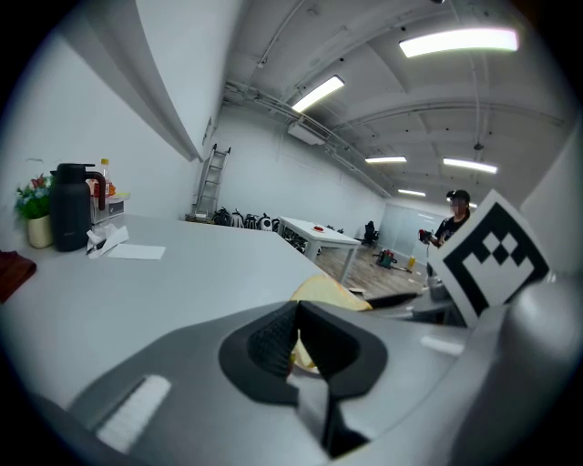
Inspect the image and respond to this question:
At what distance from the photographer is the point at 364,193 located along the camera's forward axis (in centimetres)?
534.3

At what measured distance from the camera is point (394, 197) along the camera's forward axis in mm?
5514

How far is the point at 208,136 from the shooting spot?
208.0 centimetres

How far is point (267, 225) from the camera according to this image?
119.12 inches

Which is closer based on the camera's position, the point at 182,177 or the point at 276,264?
the point at 276,264

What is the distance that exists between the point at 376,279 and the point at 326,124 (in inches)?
157.12

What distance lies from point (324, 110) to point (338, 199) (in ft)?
9.22

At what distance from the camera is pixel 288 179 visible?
3.55 m

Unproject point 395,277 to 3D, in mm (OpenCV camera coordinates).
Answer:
(2384, 1027, 2704)

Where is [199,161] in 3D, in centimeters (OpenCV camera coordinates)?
(-188.4, -143.5, 224.6)

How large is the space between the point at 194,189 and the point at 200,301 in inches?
121.80

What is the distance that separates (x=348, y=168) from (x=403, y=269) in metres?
3.81

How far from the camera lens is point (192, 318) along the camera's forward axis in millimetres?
166

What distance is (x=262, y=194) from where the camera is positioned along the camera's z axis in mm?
3318

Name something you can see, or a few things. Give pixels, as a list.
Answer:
- bread [327, 292]

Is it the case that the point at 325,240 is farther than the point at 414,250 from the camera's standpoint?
No

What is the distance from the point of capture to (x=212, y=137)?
2.38 metres

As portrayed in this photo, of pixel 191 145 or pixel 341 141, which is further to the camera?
pixel 341 141
